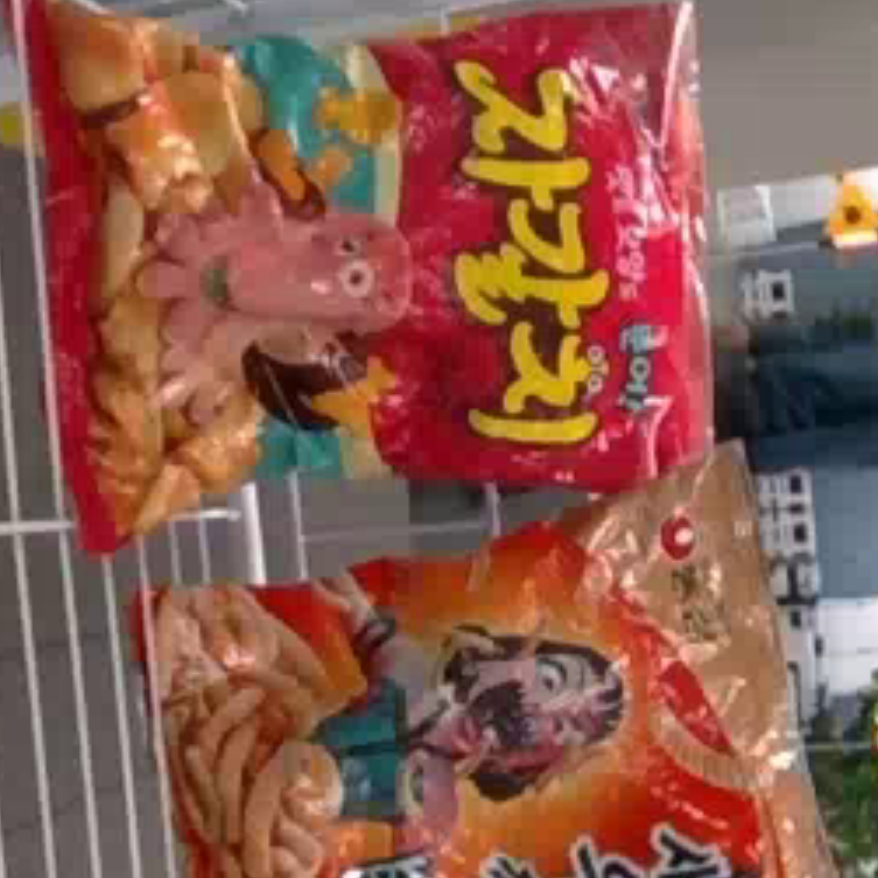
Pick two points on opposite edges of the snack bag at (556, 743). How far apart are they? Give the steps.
True span ~ 20.7 cm
Opposite edges: (175, 827), (787, 693)
Apparent span = sqrt((787 - 175)**2 + (827 - 693)**2) = 626 px
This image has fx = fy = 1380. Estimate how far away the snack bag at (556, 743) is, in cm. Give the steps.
Distance from the camera = focal length * true span / apparent span = 1380 * 20.7 / 626 = 45.6 cm
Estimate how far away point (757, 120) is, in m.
1.73
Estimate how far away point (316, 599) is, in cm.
47.4
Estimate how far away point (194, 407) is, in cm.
42.2
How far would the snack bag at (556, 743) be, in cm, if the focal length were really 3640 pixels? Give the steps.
Distance from the camera = focal length * true span / apparent span = 3640 * 20.7 / 626 = 120.4 cm
